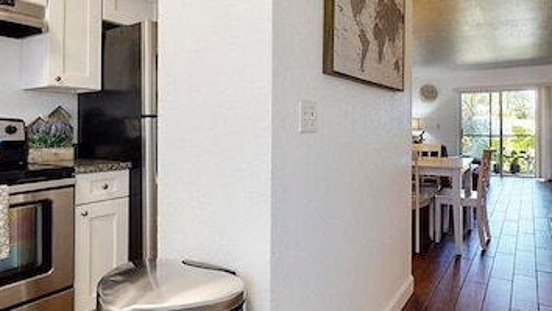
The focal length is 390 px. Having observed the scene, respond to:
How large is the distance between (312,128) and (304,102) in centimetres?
11

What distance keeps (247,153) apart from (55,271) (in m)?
1.46

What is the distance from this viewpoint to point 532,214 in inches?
176

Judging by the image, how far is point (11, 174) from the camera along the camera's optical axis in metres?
1.98

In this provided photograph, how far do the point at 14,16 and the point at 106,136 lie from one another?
816 millimetres

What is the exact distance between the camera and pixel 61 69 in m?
2.45

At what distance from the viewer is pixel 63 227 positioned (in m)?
2.17

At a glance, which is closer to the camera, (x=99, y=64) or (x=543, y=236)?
(x=99, y=64)

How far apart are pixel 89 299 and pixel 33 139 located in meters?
0.99

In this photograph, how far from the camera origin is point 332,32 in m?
1.44

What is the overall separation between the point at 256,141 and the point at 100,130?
179 centimetres

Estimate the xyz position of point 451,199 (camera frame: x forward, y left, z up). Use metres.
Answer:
(3.40, -1.63, -0.39)

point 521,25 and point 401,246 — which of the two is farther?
point 521,25

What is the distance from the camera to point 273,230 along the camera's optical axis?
1.26 m

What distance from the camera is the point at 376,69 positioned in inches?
71.4

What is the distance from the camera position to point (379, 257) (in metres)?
2.08

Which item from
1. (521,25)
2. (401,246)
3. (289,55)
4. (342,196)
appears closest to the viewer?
(289,55)

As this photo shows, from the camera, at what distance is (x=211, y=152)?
1.36 metres

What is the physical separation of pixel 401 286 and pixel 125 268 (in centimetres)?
170

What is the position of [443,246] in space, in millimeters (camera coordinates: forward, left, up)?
(3543, -1600, -840)

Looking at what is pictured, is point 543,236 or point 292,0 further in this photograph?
point 543,236

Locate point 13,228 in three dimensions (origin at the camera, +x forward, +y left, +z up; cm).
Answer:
(203, 119, -32)

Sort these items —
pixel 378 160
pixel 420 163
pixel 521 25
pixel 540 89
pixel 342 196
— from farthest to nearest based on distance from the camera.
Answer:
pixel 540 89, pixel 521 25, pixel 420 163, pixel 378 160, pixel 342 196
